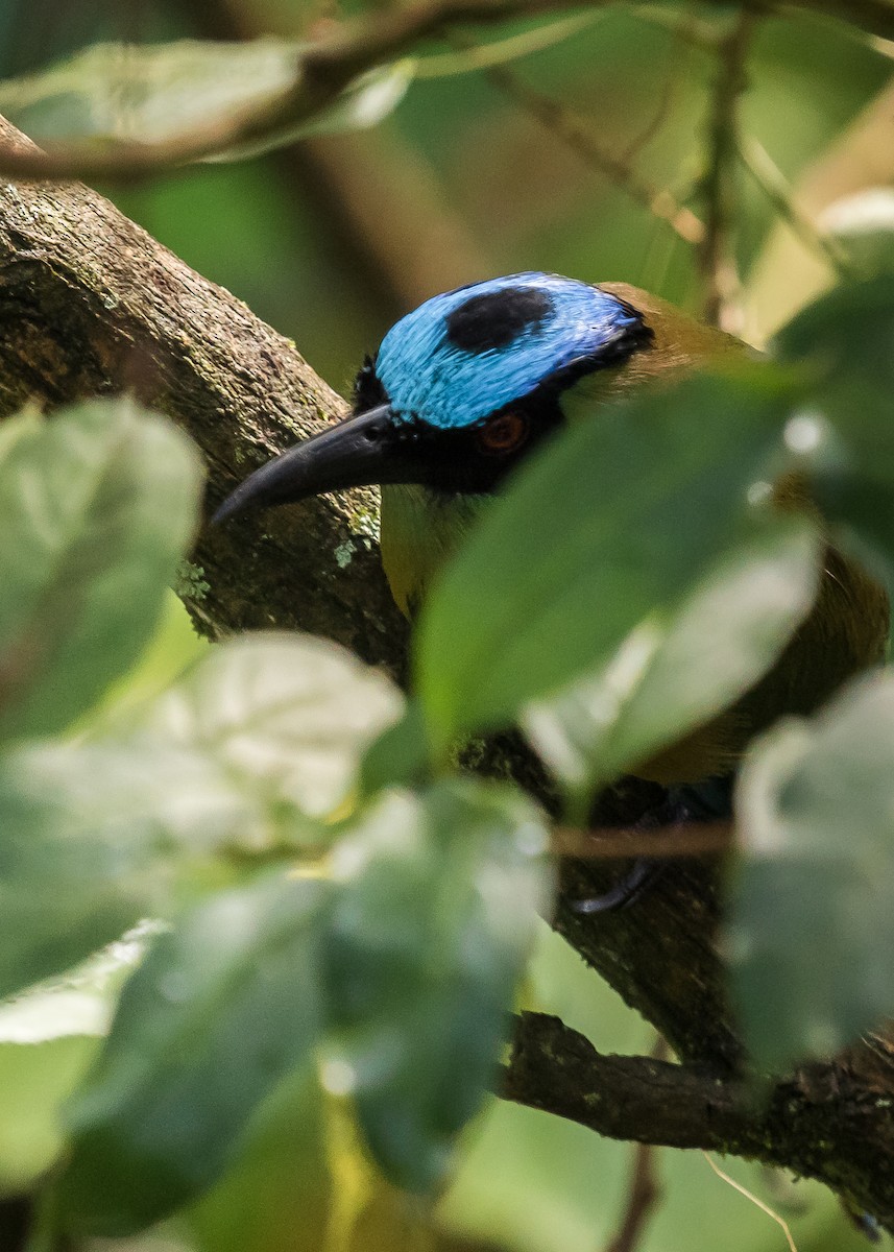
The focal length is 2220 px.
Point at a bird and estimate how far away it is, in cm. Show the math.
Position in the image: (514, 407)
Edges: (385, 342), (836, 688)
Size in pixels = √((836 - 385)² + (688 - 342)²) = 568 px
True size ≈ 9.5 cm
Depth = focal length × true size / size in pixels = 2220 × 9.5 / 568 = 37.1 cm
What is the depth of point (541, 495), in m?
0.203
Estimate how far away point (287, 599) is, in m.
0.346
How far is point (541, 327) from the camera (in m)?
0.374
